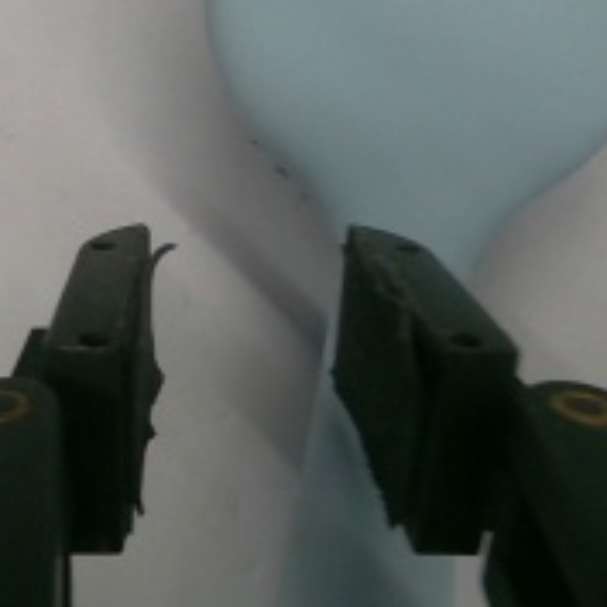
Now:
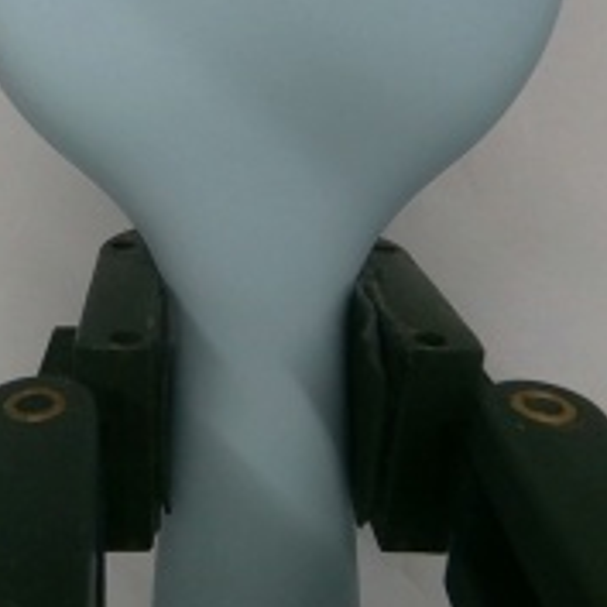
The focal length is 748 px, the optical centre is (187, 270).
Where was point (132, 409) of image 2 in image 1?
on the gripper
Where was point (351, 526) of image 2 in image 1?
on the gripper
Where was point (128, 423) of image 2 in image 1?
on the gripper
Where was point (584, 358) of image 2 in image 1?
hidden
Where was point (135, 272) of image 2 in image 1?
on the gripper
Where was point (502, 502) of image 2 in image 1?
on the gripper
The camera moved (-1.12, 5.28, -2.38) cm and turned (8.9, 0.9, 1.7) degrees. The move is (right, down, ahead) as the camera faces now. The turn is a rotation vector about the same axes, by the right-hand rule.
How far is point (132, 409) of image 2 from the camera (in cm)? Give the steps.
Match in image 1: it moves with the camera, so can't triangulate
Depth ≈ 7.5 cm
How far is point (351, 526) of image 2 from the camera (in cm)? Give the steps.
Match in image 1: it moves with the camera, so can't triangulate
Depth ≈ 9.0 cm
